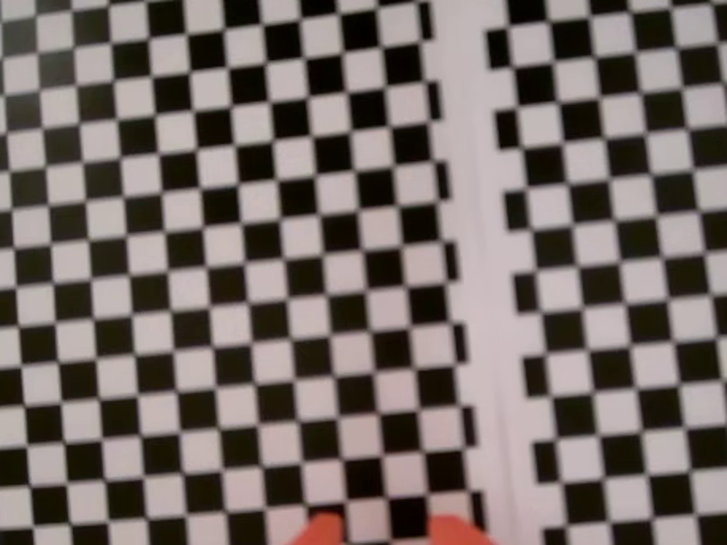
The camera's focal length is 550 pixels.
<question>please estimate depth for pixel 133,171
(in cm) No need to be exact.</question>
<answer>10</answer>
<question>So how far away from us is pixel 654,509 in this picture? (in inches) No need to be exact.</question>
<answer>3</answer>
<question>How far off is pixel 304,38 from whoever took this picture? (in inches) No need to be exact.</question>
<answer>4</answer>
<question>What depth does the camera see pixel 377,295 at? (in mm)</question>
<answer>89</answer>
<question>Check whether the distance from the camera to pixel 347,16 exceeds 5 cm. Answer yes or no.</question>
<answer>Yes.</answer>
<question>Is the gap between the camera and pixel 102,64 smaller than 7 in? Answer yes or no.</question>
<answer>Yes.</answer>
